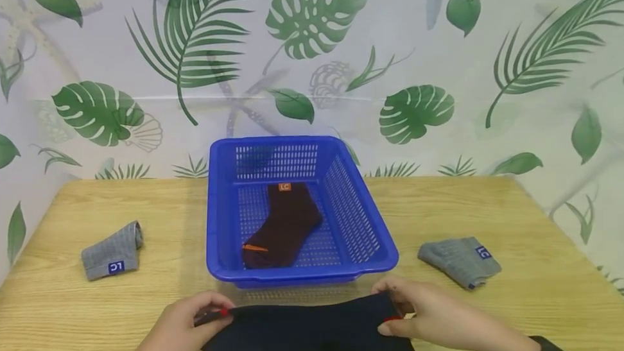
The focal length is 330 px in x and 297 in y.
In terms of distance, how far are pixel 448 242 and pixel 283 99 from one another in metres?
0.41

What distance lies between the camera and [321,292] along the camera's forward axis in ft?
1.72

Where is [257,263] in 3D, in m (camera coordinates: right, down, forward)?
(-0.089, 0.159, 0.528)

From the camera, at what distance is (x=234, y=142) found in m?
0.66

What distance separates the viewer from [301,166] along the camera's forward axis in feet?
2.35

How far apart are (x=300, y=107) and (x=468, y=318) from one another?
1.525 feet

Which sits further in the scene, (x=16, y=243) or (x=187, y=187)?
(x=187, y=187)

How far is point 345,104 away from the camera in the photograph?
65.6 centimetres

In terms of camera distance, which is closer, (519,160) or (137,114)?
(137,114)

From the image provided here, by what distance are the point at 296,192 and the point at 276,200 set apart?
52 mm

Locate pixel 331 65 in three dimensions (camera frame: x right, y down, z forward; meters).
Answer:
(0.031, -0.208, 0.593)

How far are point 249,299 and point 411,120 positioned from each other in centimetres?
48.3

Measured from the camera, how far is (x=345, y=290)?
1.720 ft

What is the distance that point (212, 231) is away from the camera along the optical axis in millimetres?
466

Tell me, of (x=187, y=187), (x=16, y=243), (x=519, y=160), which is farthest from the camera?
(x=519, y=160)

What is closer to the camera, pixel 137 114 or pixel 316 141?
pixel 137 114

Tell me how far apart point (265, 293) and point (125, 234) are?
0.26 meters

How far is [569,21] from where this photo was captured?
592mm

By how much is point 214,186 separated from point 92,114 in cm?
26.9

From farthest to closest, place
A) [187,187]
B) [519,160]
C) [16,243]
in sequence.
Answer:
[519,160]
[187,187]
[16,243]

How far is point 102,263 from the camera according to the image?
1.592ft

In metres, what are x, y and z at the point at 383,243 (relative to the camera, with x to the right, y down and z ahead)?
(0.102, 0.109, 0.493)

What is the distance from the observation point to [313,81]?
0.61 meters
